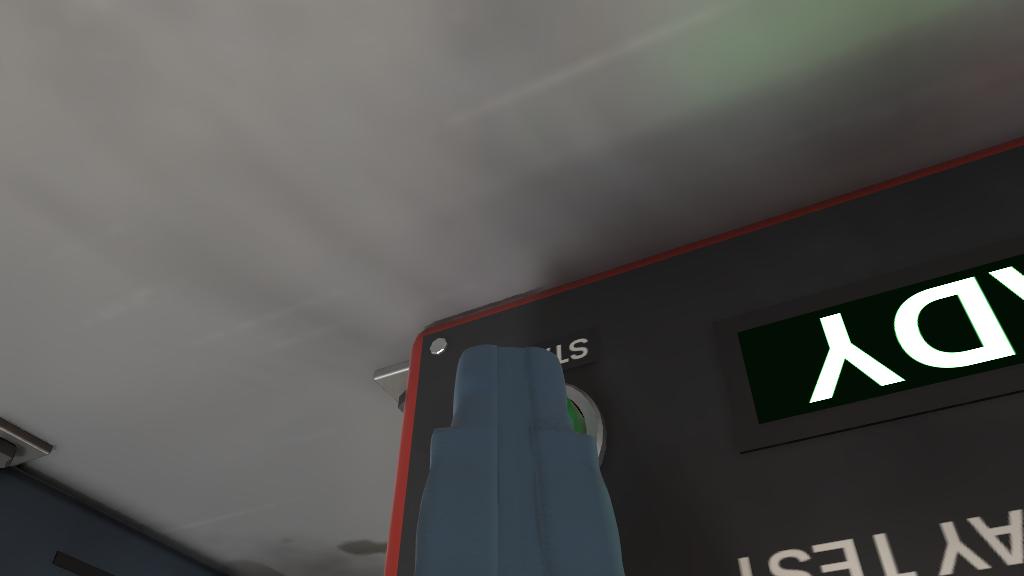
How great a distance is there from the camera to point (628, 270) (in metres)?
0.202

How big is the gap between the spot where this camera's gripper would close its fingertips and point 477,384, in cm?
2.3

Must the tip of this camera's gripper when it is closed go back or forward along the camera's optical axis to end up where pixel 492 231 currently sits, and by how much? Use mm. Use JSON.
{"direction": "forward", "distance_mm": 36}

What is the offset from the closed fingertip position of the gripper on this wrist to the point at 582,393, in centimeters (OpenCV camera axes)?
(1.7, 0.4, 1.2)

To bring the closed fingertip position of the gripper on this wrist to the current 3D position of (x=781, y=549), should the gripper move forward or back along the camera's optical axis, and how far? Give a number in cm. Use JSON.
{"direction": "back", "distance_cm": 2.6}

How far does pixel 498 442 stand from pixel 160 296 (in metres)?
0.143

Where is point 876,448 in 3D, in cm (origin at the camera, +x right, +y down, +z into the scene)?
(6.9, 3.0, 14.4)

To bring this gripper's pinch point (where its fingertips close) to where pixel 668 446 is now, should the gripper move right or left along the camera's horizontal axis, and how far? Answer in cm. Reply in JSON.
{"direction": "right", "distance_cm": 3.5}

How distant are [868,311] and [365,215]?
0.399 ft

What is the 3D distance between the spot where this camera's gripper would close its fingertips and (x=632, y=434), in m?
0.031

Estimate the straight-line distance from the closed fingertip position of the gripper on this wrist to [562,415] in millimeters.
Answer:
33

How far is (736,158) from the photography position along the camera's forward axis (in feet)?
0.603

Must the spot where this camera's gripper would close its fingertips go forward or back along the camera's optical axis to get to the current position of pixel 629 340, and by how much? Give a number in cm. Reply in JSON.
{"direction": "forward", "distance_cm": 2.0}

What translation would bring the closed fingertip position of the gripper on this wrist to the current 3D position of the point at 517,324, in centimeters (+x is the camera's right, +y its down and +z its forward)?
(0.2, -1.0, 4.2)

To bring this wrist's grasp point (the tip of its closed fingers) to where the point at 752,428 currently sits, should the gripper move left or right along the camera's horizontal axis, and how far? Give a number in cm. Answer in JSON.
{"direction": "right", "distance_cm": 5.0}

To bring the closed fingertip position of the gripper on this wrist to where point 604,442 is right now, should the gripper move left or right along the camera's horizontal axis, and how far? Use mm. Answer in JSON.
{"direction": "right", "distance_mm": 21}

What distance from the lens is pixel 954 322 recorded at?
151 millimetres

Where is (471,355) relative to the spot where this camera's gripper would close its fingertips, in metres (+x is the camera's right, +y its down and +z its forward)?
(-0.007, -0.007, -0.010)

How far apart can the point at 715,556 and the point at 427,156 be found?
10.9 centimetres

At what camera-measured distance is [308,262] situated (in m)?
0.212
